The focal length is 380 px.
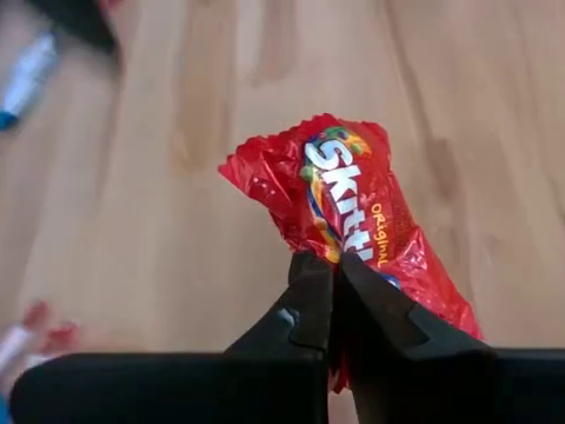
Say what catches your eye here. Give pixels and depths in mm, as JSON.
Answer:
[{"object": "red packet", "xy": [353, 224], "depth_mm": 108}]

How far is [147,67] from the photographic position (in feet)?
0.899

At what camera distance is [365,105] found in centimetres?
19.5

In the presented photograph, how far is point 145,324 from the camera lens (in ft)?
0.619

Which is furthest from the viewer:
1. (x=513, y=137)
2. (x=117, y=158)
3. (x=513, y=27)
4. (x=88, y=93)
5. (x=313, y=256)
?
(x=88, y=93)

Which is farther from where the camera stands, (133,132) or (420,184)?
(133,132)

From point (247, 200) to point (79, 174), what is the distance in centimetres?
12.6

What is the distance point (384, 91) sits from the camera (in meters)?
0.194

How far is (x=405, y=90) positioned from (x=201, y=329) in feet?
0.499

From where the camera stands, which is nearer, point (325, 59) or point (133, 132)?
point (325, 59)

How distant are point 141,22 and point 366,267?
292 millimetres

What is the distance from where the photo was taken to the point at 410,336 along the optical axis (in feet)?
0.201

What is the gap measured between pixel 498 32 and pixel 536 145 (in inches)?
2.68

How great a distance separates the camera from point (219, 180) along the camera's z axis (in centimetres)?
20.9

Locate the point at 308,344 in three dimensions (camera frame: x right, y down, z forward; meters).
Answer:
(0.004, 0.021, 0.060)

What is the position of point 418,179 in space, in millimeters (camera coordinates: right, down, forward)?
(61, -14, 168)

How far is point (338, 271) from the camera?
0.095 metres

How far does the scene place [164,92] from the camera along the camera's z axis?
256mm
